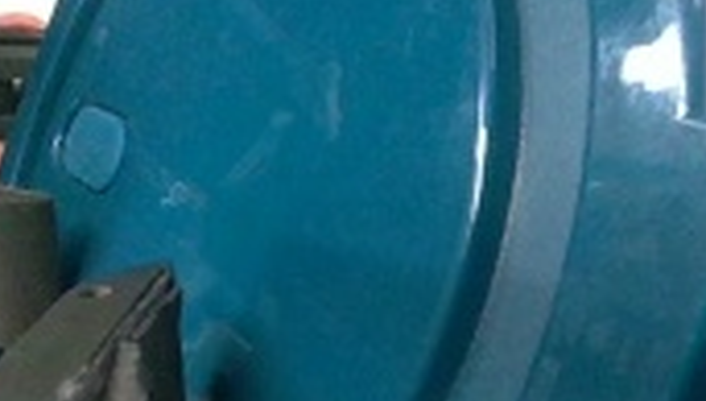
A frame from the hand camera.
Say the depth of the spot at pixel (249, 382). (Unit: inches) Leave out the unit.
3.4
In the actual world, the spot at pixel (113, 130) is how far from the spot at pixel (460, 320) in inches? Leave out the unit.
2.9
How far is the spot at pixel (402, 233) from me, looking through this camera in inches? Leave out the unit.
2.9
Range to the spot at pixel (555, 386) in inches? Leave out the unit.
2.3
